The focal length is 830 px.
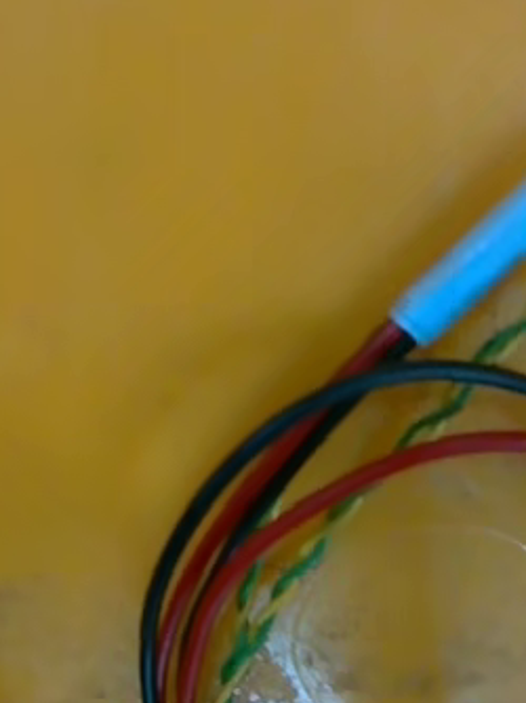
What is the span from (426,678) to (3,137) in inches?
2.92

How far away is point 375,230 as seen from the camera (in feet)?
0.253

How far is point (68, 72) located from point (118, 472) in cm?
3.8

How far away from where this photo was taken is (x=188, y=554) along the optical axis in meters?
0.087

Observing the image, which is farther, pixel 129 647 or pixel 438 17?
pixel 129 647

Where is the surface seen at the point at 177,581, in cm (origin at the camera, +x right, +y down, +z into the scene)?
(-0.9, 2.5, 8.7)

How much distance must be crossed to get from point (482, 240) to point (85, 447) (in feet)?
0.139

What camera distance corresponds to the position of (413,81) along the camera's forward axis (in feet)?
0.239

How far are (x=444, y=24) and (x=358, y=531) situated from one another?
0.160 ft

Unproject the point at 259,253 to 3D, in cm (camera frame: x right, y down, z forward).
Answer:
(0.0, -0.9, 7.7)

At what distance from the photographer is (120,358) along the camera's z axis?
8.0 cm

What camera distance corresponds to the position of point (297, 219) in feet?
0.250

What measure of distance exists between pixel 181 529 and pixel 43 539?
0.61 inches

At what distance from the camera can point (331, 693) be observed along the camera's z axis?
0.314ft

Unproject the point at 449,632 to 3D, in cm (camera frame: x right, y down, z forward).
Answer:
(2.1, 3.2, 9.3)

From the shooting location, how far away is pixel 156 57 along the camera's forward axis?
2.80 inches

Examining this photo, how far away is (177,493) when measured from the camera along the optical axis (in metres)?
0.085

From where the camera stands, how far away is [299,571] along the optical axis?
88mm

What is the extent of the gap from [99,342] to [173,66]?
2.5cm
